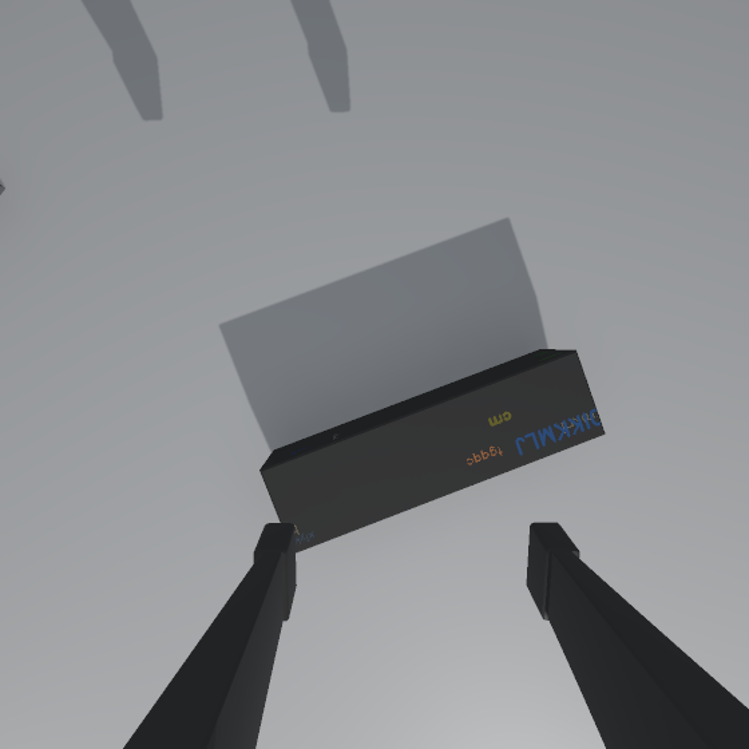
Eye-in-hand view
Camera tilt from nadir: 4 degrees
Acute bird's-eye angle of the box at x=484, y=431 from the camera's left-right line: 21 degrees
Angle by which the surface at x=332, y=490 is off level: 0 degrees
